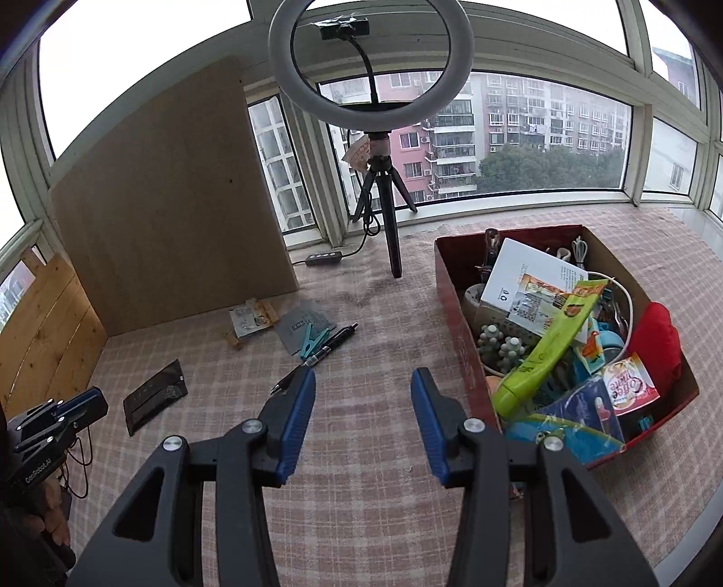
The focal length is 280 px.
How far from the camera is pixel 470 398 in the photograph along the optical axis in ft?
0.842

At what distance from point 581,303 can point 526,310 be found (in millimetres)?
56

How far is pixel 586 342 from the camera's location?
0.643 ft

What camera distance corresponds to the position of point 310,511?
0.211 meters

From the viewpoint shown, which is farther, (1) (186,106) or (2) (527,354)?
(1) (186,106)

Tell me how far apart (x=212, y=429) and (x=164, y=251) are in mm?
315

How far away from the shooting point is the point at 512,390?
0.183m

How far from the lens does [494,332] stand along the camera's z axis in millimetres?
238

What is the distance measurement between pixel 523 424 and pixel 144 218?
591 mm

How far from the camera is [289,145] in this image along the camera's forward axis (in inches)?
17.49

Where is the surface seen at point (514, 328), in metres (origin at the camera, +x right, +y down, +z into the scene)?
(0.145, 0.026, 0.236)

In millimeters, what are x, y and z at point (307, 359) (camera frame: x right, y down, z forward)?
(-68, 72, 337)

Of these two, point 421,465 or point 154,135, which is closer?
point 421,465

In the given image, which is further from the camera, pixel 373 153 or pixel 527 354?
pixel 373 153

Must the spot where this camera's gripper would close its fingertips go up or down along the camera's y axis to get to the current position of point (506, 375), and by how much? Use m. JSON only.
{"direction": "down", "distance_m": 0.029}

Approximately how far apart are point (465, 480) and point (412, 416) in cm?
22.1

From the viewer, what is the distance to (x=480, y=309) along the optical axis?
0.829 ft

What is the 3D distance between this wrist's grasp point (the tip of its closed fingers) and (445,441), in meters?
0.063

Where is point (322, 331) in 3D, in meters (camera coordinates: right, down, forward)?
(-0.055, 0.041, 0.378)

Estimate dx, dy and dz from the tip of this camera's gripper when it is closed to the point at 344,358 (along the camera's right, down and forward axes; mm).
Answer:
(-24, 35, 212)

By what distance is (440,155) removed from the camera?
48.7cm

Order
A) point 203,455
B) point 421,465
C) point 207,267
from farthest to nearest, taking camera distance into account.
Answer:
1. point 207,267
2. point 421,465
3. point 203,455

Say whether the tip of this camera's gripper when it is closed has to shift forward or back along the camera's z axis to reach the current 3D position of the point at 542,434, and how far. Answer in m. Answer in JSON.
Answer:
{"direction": "forward", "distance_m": 0.026}

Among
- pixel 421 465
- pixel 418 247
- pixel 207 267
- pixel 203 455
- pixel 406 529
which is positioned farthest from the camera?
pixel 418 247

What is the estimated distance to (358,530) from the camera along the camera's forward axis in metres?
0.192

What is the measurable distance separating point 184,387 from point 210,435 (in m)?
0.103

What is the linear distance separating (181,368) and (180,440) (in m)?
0.398
